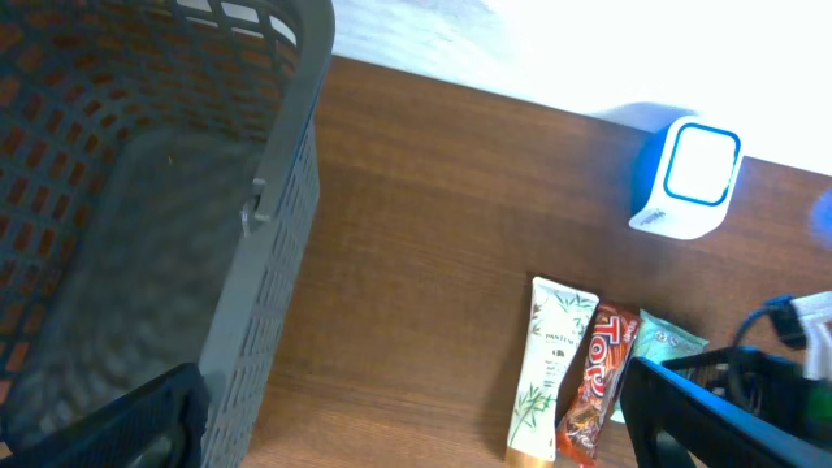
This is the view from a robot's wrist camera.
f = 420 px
1. Operator question: is the red foil packet on the right of the gripper? Write 1 for yes and 0 for no.
1
2. The red foil packet: how far in front of the fingers, along the direction the hand points?
12 in
